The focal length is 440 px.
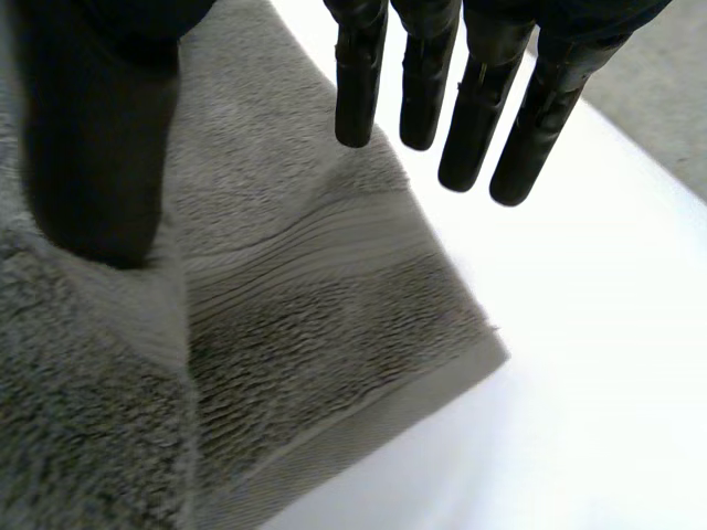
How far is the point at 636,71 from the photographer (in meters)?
0.504

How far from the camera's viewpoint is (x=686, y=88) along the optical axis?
0.481 metres

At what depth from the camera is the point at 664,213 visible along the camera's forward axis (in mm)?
460

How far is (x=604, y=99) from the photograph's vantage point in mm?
536

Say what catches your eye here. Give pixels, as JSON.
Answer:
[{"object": "towel", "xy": [287, 299]}]

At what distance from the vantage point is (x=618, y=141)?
19.85 inches

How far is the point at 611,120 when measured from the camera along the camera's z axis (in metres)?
0.540

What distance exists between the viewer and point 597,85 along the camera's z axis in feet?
1.753

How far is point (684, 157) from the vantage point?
50.6 centimetres

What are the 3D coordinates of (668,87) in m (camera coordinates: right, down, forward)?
(0.364, -0.198, 0.491)
